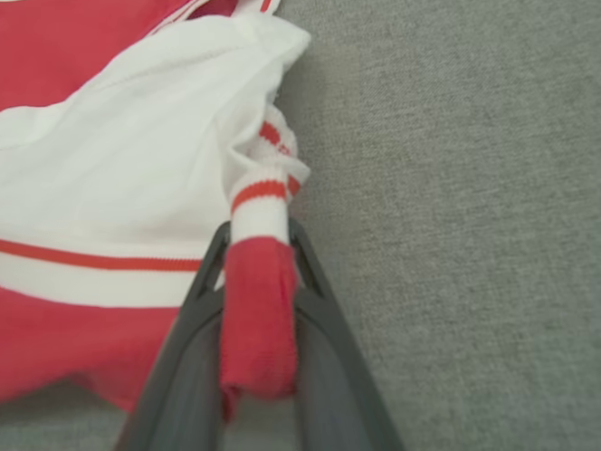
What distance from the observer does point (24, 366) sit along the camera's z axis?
0.113 metres

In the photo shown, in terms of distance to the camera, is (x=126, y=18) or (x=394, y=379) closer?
(x=394, y=379)

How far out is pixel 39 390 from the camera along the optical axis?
12.4 centimetres

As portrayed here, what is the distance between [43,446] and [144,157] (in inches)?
3.40

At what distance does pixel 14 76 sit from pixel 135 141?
10.6 cm

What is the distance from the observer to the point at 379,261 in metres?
0.126

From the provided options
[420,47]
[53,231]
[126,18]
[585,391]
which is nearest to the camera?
[585,391]

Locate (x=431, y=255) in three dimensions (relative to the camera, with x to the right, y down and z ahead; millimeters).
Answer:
(34, 8, 125)

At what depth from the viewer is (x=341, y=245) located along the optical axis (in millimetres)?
130

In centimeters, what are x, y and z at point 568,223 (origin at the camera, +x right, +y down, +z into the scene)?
(6.9, -0.1, 12.4)

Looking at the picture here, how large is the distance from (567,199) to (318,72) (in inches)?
3.50

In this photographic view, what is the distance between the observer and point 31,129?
160 millimetres

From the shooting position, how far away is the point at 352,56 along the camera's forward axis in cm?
16.6

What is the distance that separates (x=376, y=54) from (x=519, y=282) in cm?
9.2

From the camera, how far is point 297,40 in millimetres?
143

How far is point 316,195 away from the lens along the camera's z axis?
0.454 feet

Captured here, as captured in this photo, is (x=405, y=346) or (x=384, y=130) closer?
(x=405, y=346)
